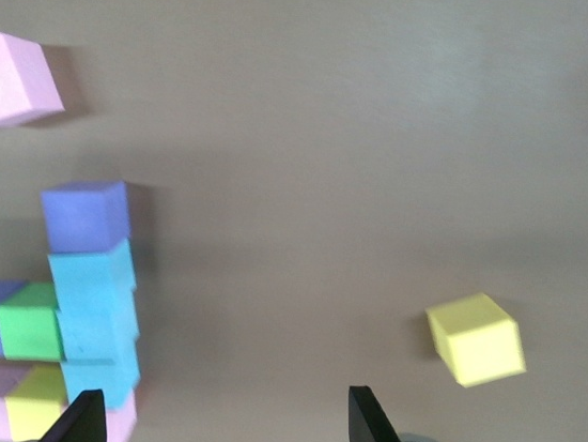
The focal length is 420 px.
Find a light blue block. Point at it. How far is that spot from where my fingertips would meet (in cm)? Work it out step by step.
Where the fingertips would meet: at (227, 395), depth: about 16.4 cm
Light blue block: at (92, 280), depth: about 40.1 cm
Ahead = object depth - fingertip depth = 40.1 - 16.4 = 23.7 cm
Right of the fingertips: about -14.7 cm
Down from the fingertips: about -2.4 cm
Total distance = sqrt(ahead^2 + right^2 + down^2) = sqrt(23.7^2 + (-14.7)^2 + (-2.4)^2) = 28.0 cm
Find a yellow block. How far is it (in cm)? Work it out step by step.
Position in the image: (477, 338)
Opposite edges: (466, 298), (488, 381)
Size in pixels = sqrt((488 - 466)^2 + (381 - 298)^2) = 86 px
Physical size: about 8.5 cm
Depth = focal length * physical size / size in pixels = 420 * 8.5 / 86 = 41.5 cm
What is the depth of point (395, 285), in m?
0.448
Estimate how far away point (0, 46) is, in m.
0.340
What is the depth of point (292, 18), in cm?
37.6
